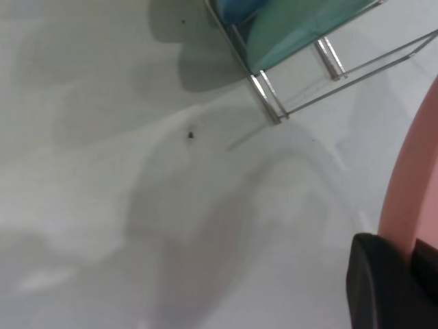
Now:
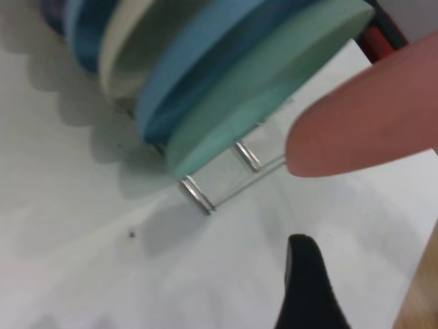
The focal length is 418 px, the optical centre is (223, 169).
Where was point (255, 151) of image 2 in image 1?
[338, 54]
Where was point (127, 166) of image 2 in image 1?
[189, 49]
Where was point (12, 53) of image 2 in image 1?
out of view
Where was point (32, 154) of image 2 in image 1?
[75, 15]
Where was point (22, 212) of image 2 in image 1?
[62, 88]
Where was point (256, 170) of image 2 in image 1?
[339, 77]
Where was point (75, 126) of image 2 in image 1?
out of view
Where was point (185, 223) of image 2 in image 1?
[252, 129]
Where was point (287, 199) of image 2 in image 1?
[368, 116]
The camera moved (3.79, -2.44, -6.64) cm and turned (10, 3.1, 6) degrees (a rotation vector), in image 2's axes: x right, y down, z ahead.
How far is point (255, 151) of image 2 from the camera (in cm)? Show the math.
Match in image 1: (338, 54)
Lens distortion: small
With the camera's turn undone = (338, 54) rotated by (-10, -3.1, -6) degrees = (302, 121)
Shift in x = 302 − 255 = 47 px
Pixels from centre = 302 − 223 = 79 px
Depth = (focal length × move right − pixels from centre × move ahead) ÷ shift = (418 × 3.79 − 79 × (-6.64)) ÷ 47 = (1584.22 − (-524.56)) ÷ 47 = 2108.78 ÷ 47 = 44.9 cm
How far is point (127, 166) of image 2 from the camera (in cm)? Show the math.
Match in image 1: (189, 49)
Lens distortion: small
With the camera's turn undone = (189, 49) rotated by (-10, -3.1, -6) degrees = (159, 130)
Shift in y = 130 − 166 = -36 px
Pixels from centre = 130 − 169 = -39 px
Depth = (focal length × move down − pixels from centre × move ahead) ÷ shift = (418 × (-2.44) − (-39) × (-6.64)) ÷ (-36) = (-1019.92 − 258.96) ÷ (-36) = -1278.88 ÷ (-36) = 35.5 cm
